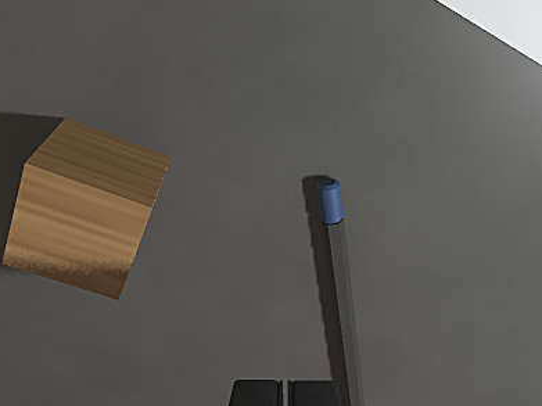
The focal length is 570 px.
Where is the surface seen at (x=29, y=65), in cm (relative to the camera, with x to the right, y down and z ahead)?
(-6.8, -3.9, 16.3)

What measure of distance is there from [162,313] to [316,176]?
3.00 inches

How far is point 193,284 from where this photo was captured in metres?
0.199

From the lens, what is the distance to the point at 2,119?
0.560ft

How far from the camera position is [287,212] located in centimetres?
18.6

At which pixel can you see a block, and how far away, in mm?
[83, 208], 148 mm

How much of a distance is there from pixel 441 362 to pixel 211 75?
0.138 meters

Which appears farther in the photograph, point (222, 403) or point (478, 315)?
point (222, 403)

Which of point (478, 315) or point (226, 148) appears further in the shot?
point (478, 315)

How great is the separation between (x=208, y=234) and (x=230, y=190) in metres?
0.018

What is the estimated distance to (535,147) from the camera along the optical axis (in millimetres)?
175

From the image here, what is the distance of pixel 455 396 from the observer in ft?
0.741

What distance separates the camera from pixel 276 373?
219 millimetres

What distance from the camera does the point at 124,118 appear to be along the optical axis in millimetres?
171

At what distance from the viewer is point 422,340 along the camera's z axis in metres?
0.212

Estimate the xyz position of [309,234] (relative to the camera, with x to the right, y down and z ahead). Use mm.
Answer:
(13, 11, 190)

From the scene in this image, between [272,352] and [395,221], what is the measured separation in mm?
70

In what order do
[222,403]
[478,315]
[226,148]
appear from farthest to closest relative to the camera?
[222,403]
[478,315]
[226,148]
